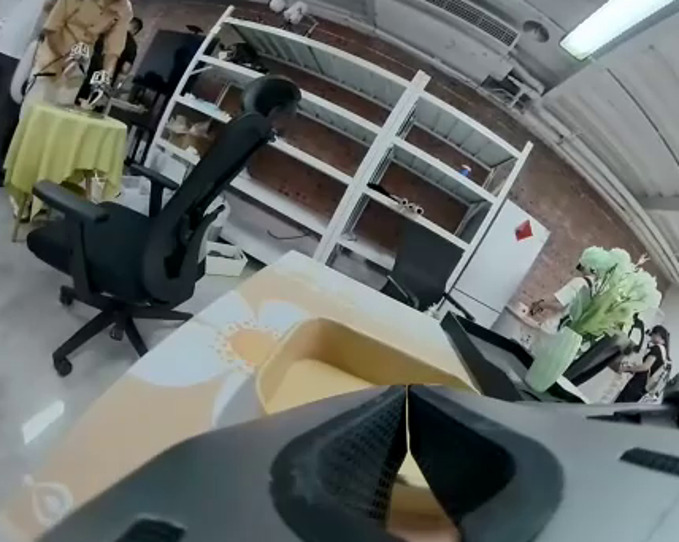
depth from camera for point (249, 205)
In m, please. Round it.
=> 2.4 m
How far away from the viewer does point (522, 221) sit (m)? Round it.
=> 1.5 m
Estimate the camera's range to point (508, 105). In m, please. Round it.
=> 1.6 m
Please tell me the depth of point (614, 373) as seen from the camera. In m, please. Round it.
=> 1.6 m
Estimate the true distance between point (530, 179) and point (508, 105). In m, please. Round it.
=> 0.8 m
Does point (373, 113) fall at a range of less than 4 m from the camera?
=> Yes
